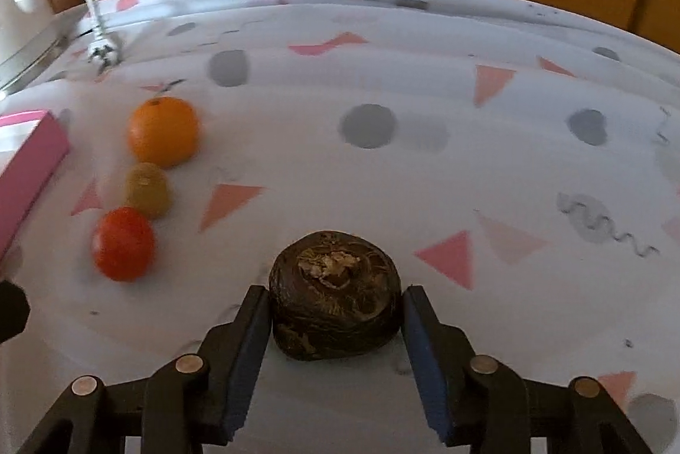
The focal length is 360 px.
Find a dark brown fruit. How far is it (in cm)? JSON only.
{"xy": [334, 287], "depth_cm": 10.7}
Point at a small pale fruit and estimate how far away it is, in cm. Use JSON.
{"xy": [147, 194], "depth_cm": 14.5}
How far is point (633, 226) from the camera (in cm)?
14.0
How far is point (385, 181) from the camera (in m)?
0.17
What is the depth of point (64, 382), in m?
0.10
